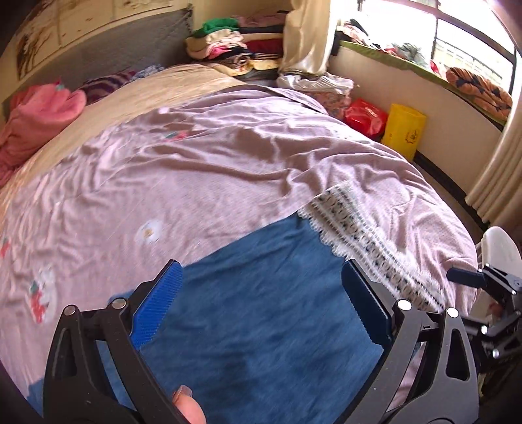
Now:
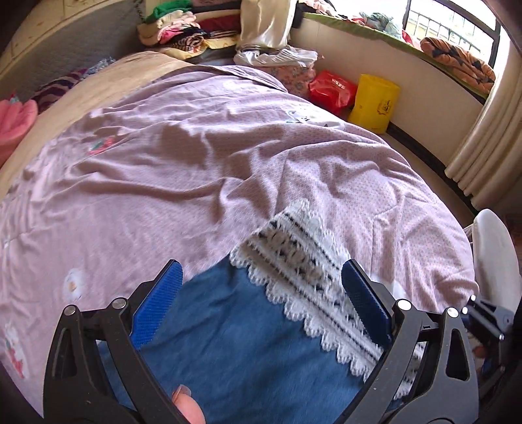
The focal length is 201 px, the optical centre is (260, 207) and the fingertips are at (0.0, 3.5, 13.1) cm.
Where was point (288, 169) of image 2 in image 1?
[333, 168]
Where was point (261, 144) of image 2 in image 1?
[315, 149]
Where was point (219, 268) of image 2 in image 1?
[289, 218]
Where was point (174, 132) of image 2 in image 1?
[248, 134]
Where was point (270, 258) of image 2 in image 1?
[324, 213]
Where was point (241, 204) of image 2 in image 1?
[301, 186]
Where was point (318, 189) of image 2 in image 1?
[354, 184]
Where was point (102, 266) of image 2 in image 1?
[184, 218]
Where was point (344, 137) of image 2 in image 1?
[372, 151]
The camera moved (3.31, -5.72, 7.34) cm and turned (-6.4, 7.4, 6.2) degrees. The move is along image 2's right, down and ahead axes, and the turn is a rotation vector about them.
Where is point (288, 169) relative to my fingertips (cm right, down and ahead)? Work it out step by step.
Match in image 1: (333, 168)
Lens distortion: too large to triangulate
Depth by eye: about 19.7 cm
Right of the camera = (x - centre x) * depth / focal length = (288 - 260) * 19.7 / 201 = 2.7 cm
Down from the camera = (y - centre y) * depth / focal length = (169 - 207) * 19.7 / 201 = -3.7 cm
Offset = (right, down, depth) - fingertips = (2.7, -3.7, 19.7) - (0.0, 3.5, 13.1) = (2.7, -7.2, 6.6) cm
Would closing now pinch that exact spot? no
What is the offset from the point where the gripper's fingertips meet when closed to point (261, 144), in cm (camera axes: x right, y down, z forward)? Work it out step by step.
Match in image 1: (315, 149)
Lens distortion: too large to triangulate
Depth by eye: about 20.6 cm
Right of the camera: about 0.1 cm
Down from the camera: about -6.7 cm
Offset = (right, down, depth) - fingertips = (0.1, -6.7, 20.6) - (0.0, 3.5, 13.1) = (0.1, -10.2, 7.5) cm
Would closing now pinch that exact spot? no
